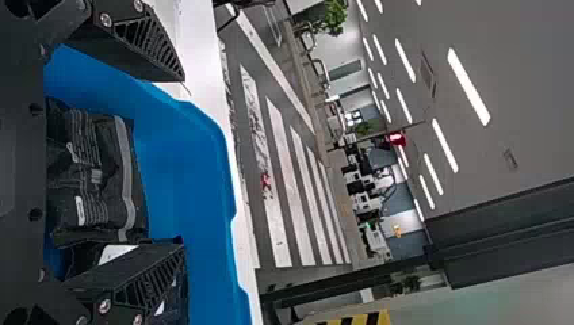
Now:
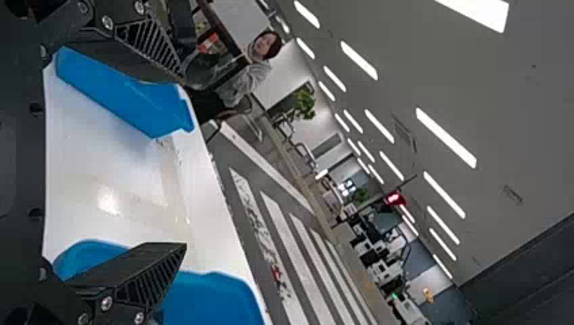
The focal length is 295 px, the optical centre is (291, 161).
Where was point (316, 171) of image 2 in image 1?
[327, 92]
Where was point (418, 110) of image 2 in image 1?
[451, 51]
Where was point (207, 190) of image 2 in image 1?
[204, 52]
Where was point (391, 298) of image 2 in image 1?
[364, 226]
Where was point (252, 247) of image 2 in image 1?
[246, 146]
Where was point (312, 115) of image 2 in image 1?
[338, 32]
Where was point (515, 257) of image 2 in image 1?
[485, 207]
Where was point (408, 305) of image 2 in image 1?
[376, 234]
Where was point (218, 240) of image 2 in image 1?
[205, 99]
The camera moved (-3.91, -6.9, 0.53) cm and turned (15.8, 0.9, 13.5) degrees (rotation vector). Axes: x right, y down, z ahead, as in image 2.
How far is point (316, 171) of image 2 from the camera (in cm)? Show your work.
In image 1: (327, 92)
Lens distortion: small
With the camera's turn undone = (327, 92) rotated by (-15.8, -0.9, -13.5) degrees = (314, 168)
Disparity in y = 168 - 171 = -3 px, too small to triangulate
Depth by eye ≈ 851.4 cm
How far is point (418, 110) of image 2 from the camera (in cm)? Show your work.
In image 1: (451, 51)
Lens distortion: small
With the camera's turn undone = (451, 51) rotated by (-15.8, -0.9, -13.5) degrees = (415, 107)
Disparity in x = 415 - 418 = -3 px, too small to triangulate
Depth by eye ≈ 473.5 cm
